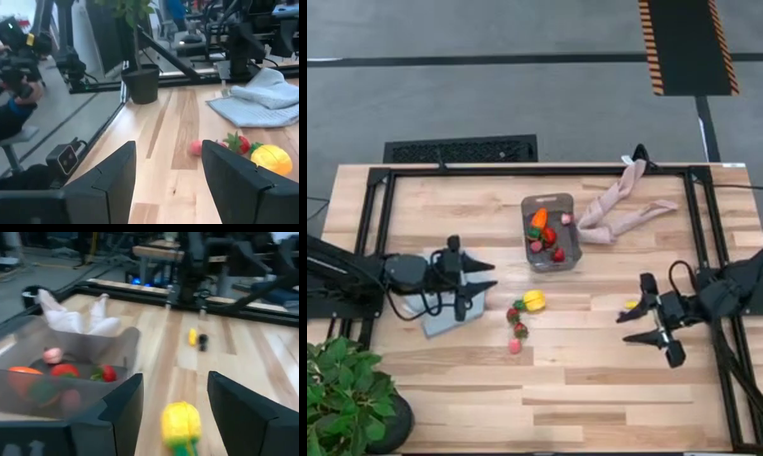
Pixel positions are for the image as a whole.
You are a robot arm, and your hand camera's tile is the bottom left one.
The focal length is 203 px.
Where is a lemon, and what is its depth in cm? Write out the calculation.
Location: (180, 421)
Edges: (161, 428), (201, 428)
Apparent size = 201 - 161 = 40 px
Actual size ≈ 4.6 cm
Depth = focal length · actual size / apparent size = 203 · 4.6 / 40 = 23.3 cm
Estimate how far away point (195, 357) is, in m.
0.41
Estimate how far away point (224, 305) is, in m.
0.61
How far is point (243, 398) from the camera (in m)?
0.07
